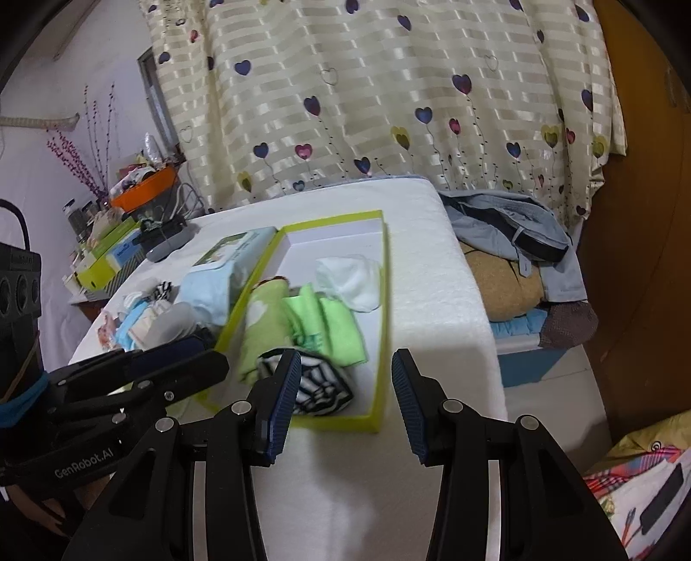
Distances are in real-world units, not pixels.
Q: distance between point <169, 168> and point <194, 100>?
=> In the real scene, point <169, 168> and point <194, 100> are separated by 0.352 meters, point to point.
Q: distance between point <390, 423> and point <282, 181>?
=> In the real scene, point <390, 423> and point <282, 181> are separated by 0.733 meters, point to point.
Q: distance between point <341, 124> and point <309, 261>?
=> In the real scene, point <341, 124> and point <309, 261> are separated by 0.460 meters, point to point.
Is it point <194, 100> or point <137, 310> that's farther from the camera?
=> Given point <194, 100> and point <137, 310>, the farther one from the lens is point <194, 100>.
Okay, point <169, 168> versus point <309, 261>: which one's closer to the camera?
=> Checking point <169, 168> against point <309, 261>, the one with less depth is point <309, 261>.
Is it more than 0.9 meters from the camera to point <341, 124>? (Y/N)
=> N
